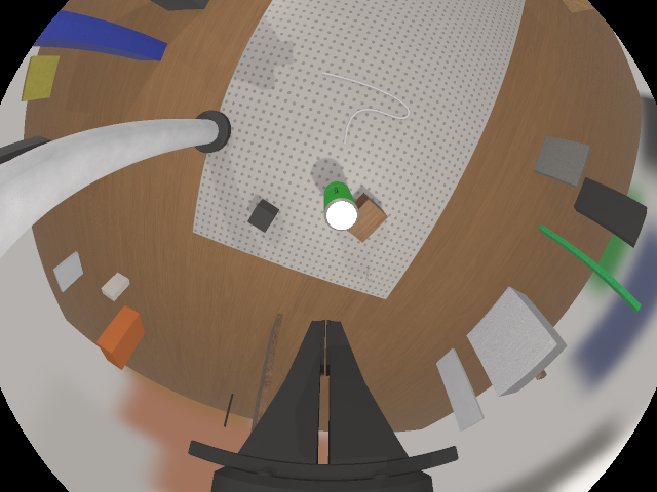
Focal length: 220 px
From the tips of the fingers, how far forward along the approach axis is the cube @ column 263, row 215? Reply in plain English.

Along the gripper's pointing direction, the cube @ column 263, row 215 lies ahead of the fingertips by 31.8 cm.

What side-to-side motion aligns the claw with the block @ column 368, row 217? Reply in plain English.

The left/right displacement of the block @ column 368, row 217 relative to the tool tip is 7.4 cm to the right.

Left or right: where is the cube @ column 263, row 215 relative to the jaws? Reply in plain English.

To center on the cube @ column 263, row 215, the arm must translate left.

